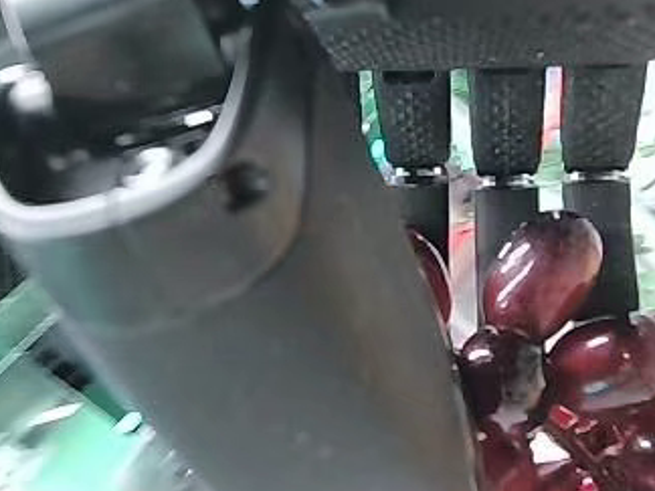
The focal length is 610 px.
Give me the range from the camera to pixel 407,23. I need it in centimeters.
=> about 7.7 cm
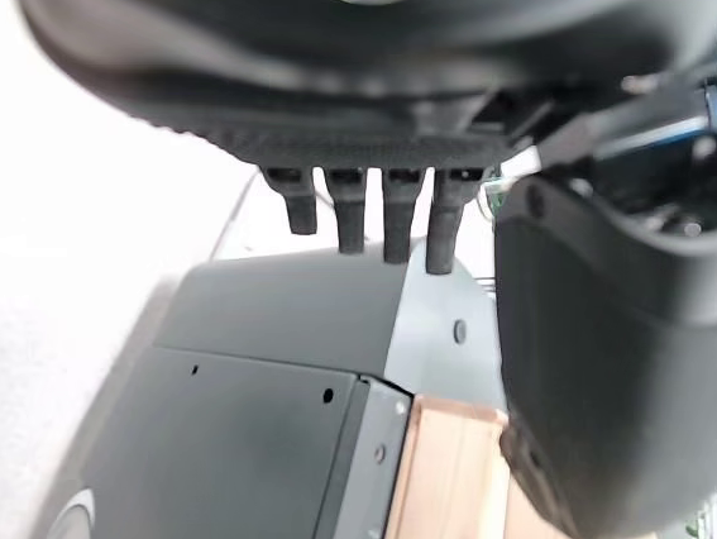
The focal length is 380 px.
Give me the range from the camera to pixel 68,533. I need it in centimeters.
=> about 36.6 cm
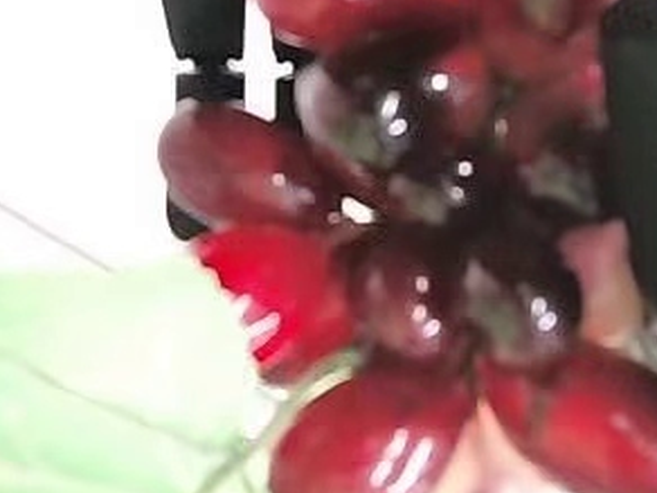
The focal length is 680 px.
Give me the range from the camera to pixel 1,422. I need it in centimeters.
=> about 7.5 cm
